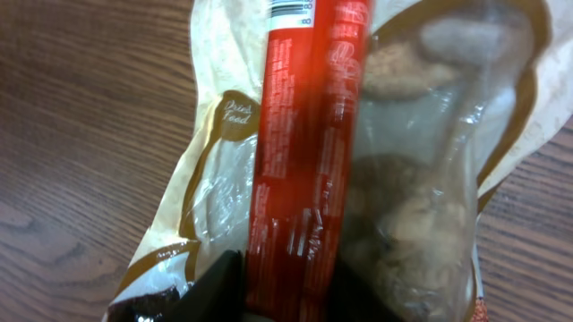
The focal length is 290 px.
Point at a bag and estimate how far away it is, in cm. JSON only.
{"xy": [466, 104], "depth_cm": 9.6}
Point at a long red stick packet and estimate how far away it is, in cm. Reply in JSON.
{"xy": [319, 27], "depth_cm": 7.9}
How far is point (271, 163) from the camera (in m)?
0.08
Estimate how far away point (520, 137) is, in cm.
9.2
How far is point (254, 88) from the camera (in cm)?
11.2
